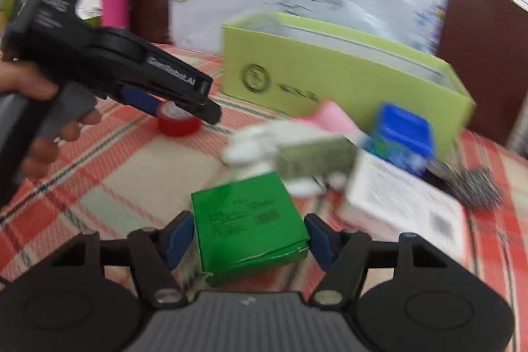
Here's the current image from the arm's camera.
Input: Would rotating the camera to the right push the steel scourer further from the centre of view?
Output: no
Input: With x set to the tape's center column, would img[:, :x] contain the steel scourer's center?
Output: no
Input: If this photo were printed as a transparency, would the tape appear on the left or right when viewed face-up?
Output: left
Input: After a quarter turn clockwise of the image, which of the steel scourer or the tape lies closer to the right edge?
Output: the tape
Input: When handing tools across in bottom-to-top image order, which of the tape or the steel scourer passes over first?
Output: the steel scourer
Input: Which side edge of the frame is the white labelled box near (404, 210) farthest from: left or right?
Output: left
